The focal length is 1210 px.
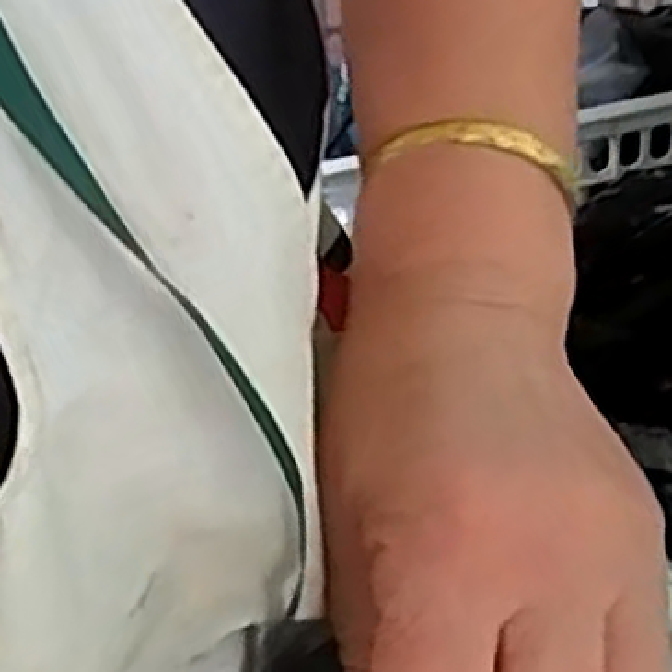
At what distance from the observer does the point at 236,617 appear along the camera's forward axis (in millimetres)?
278

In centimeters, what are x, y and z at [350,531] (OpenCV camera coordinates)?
(0.4, 4.2, 26.9)

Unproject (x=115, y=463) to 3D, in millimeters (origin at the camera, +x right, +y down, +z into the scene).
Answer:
(-37, 21, 215)

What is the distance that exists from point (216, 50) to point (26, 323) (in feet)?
0.18

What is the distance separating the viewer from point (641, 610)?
256 millimetres

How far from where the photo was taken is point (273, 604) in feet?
0.91

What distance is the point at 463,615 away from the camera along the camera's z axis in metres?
0.24

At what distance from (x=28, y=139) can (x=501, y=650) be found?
0.452ft

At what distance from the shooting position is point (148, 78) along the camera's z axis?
0.629 ft

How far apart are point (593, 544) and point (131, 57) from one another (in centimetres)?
13.8

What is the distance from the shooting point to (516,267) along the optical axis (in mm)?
302

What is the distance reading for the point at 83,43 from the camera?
0.597ft

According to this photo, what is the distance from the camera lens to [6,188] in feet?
0.59

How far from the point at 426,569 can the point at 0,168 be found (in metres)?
0.12

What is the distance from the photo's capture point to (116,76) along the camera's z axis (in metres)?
0.19

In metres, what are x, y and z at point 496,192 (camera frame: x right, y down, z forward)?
(0.041, -0.037, 0.308)
